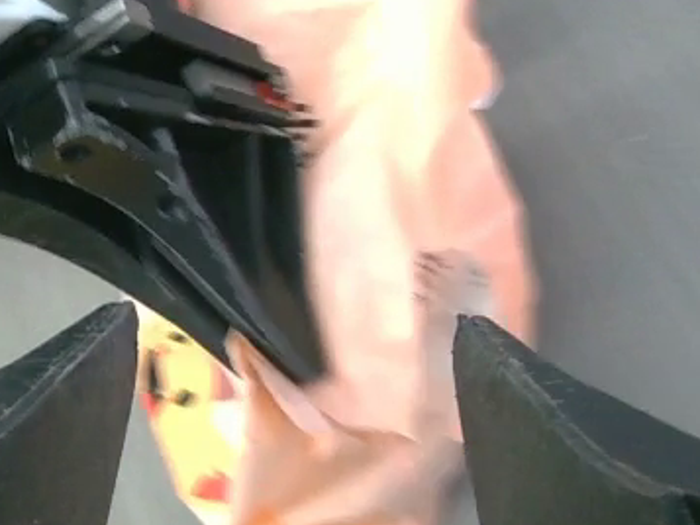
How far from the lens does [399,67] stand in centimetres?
24.3

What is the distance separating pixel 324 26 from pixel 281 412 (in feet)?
0.42

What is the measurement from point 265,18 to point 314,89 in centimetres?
2.9

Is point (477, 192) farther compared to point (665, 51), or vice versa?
point (665, 51)

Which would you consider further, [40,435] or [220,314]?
[220,314]

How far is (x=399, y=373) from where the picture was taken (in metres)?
0.25

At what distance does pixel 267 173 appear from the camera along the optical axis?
0.806 ft

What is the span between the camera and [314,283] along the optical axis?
0.821 ft

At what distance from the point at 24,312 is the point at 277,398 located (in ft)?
0.89

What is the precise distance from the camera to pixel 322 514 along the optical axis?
0.904 ft

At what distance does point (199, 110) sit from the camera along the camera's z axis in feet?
0.68

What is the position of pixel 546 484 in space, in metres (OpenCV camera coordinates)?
(0.024, 0.027, 0.096)

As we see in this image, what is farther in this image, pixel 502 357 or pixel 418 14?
pixel 418 14

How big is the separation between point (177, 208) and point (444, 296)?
91mm

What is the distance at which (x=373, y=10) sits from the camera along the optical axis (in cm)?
25.2

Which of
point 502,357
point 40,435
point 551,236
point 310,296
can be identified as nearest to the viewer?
point 40,435

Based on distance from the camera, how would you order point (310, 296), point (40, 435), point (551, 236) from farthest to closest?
1. point (551, 236)
2. point (310, 296)
3. point (40, 435)

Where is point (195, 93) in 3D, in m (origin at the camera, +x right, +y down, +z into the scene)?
(-0.042, -0.046, 0.206)

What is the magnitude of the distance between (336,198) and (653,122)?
0.827ft

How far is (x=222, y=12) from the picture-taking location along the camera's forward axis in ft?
0.83

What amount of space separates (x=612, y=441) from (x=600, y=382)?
1.061 ft

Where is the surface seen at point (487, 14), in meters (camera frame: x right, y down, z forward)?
(0.081, -0.148, 0.457)

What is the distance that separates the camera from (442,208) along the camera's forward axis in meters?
0.24
